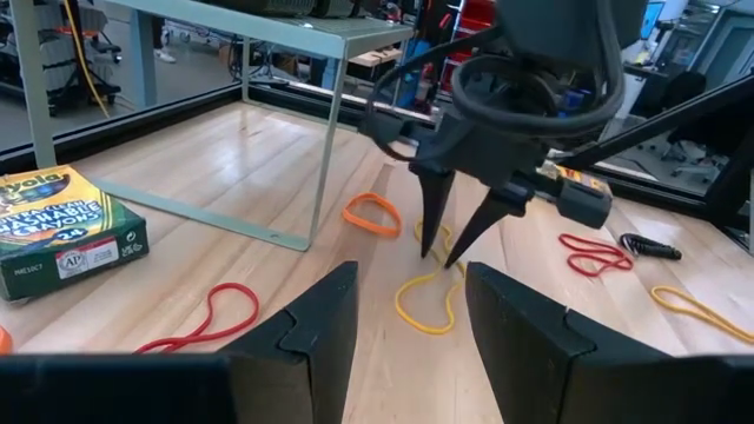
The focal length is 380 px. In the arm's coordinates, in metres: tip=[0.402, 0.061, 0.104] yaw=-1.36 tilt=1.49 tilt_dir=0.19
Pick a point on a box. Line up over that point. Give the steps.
Box: pixel (72, 233)
Going straight down, the gripper lands: below the picture
Offset right in the picture ≈ -0.177 m
Offset up in the picture ≈ 0.100 m
Picture right, in the arm's axes = (cos(yaw), sin(yaw)) = (cos(-1.36), sin(-1.36)) = (0.209, -0.978)
Picture up, in the arm's axes = (-sin(yaw), cos(yaw)) = (0.978, 0.209)
Move = offset right · picture right + offset up · picture up = -0.177 · (0.209, -0.978) + 0.100 · (0.978, 0.209) = (0.061, 0.194) m
Goal = tip + move = (0.402, 0.061) + (0.061, 0.194) = (0.463, 0.255) m
Length of the move = √(0.061² + 0.194²) = 0.203 m
Lined up already (within 0.02 m)? 0.203 ≥ 0.02, so no
